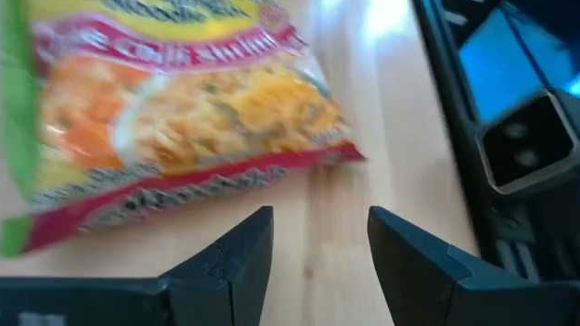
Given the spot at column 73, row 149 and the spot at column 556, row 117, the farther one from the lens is the spot at column 556, row 117.
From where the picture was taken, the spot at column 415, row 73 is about 0.22 m away.
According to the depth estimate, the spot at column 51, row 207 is 0.10 m from the camera.
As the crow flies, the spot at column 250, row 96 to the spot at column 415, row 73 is 0.15 m.
